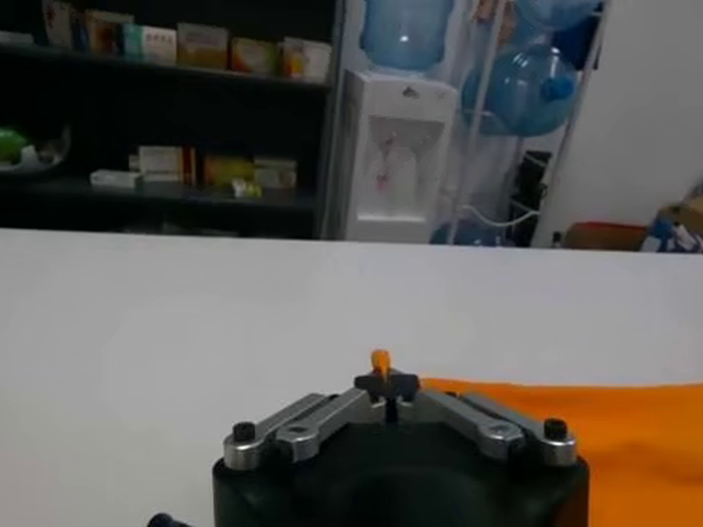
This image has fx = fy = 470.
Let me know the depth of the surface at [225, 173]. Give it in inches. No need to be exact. roughly 65 inches
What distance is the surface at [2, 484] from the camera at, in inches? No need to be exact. roughly 9 inches
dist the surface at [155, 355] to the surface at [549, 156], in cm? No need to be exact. roughly 180 centimetres
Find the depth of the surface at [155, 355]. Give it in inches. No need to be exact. roughly 12 inches
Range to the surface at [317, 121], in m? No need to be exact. roughly 1.69 metres
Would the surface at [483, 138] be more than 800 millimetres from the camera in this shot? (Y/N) Y
